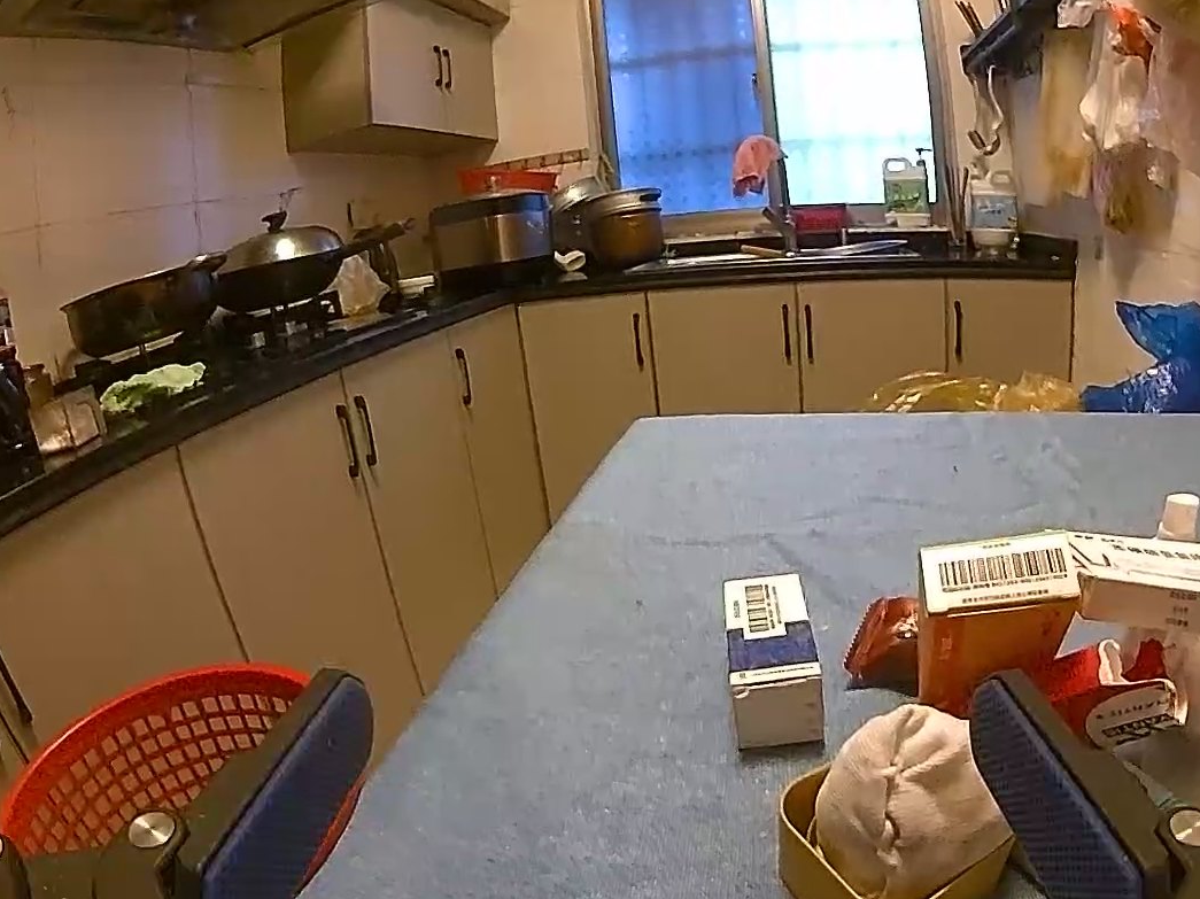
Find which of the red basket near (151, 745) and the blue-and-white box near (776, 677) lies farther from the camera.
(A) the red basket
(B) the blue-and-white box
A
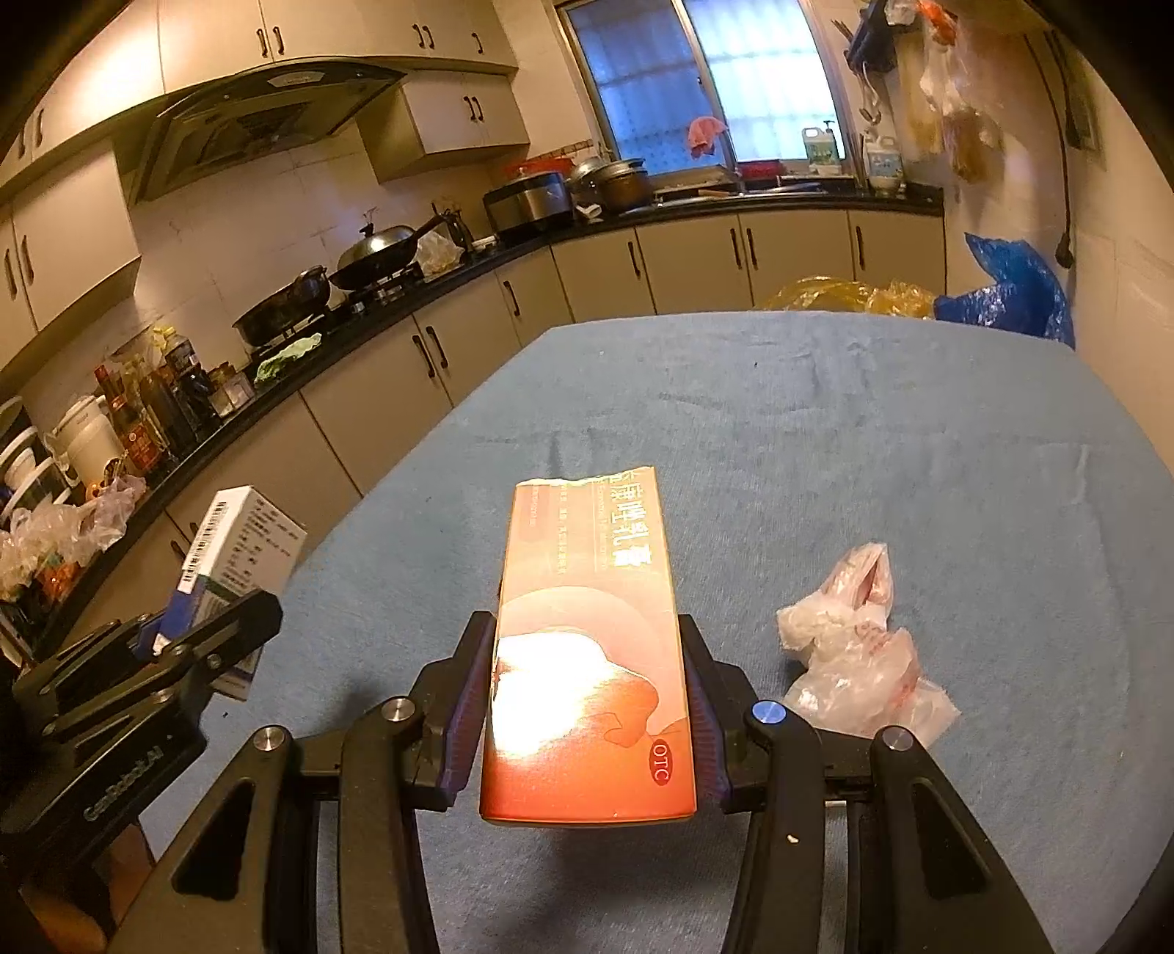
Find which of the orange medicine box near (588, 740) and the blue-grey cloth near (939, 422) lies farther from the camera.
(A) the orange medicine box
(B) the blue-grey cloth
B
